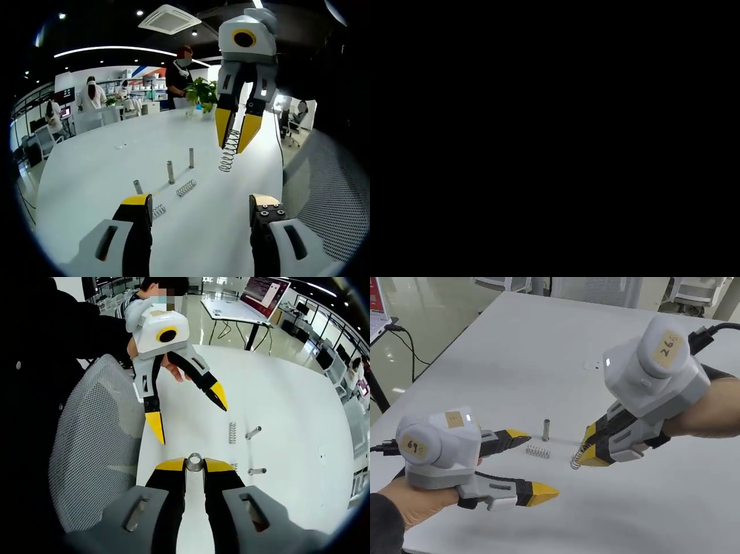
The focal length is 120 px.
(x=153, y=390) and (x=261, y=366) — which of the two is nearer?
(x=153, y=390)

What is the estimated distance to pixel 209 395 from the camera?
0.192 m

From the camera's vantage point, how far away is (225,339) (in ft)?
5.099

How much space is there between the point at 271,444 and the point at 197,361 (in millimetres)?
273

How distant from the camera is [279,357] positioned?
1520 millimetres

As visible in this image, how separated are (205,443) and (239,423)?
0.340 ft

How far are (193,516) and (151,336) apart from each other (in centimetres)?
30.5

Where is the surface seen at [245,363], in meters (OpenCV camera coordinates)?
(0.223, -0.189, 0.426)

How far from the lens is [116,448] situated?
22.2cm

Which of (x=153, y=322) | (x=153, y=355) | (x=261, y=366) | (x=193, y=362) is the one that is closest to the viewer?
(x=153, y=322)

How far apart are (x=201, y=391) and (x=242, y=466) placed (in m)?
0.226

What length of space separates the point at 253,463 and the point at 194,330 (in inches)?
88.80

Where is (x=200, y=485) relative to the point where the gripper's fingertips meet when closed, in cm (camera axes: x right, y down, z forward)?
(1.8, 9.1, 9.2)

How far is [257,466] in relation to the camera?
0.771 ft

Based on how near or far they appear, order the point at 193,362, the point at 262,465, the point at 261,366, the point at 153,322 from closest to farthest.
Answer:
the point at 153,322, the point at 193,362, the point at 262,465, the point at 261,366

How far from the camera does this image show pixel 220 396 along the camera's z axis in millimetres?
187

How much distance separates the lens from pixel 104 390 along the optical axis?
0.201 m

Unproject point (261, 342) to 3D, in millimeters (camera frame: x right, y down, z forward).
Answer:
(1306, -1255, 1717)

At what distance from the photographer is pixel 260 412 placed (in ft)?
1.031

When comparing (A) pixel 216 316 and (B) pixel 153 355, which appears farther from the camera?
(A) pixel 216 316

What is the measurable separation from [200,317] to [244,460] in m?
3.209

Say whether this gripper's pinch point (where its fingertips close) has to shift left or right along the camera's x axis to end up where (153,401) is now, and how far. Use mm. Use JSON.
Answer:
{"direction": "left", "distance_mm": 52}

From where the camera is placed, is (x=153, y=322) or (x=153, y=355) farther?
(x=153, y=355)

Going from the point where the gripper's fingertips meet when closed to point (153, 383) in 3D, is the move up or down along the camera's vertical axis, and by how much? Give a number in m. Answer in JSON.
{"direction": "up", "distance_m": 0.100}

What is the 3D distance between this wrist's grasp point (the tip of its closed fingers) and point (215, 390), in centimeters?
11.6

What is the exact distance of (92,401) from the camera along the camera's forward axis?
6.99 inches

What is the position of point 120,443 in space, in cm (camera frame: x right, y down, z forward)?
(-15.4, 7.2, 23.3)
